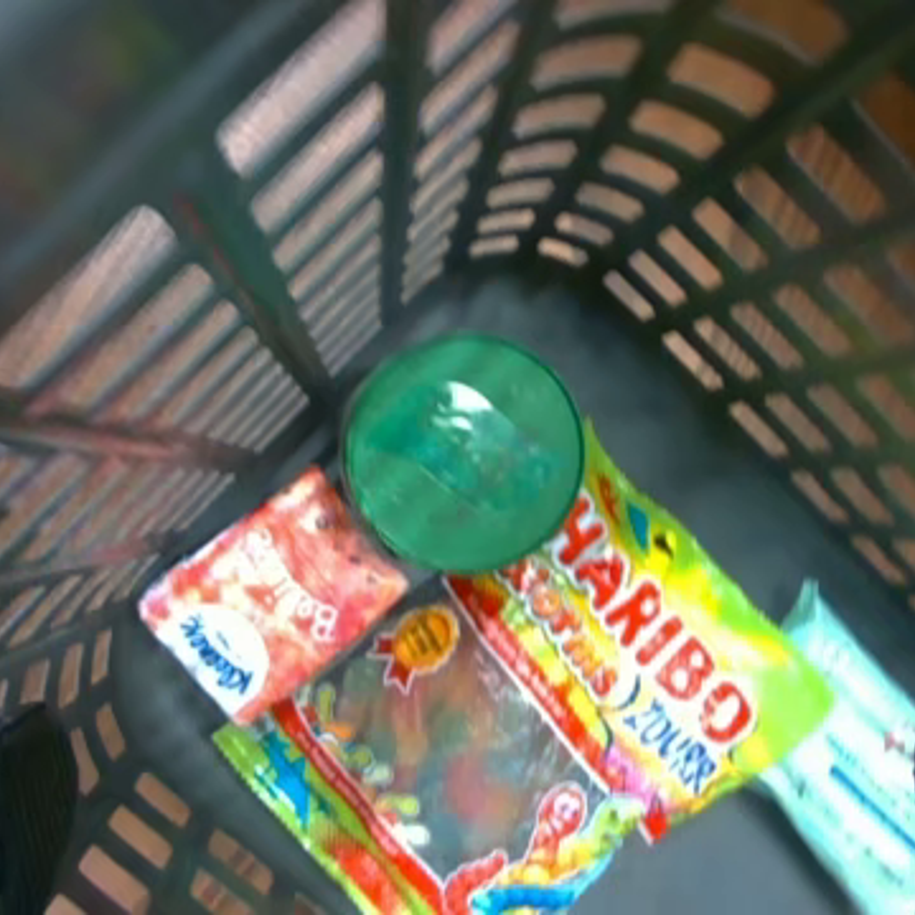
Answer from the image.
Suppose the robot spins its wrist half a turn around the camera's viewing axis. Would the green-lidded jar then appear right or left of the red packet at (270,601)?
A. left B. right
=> A
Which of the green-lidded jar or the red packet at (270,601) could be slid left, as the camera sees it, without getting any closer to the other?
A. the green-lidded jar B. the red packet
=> B
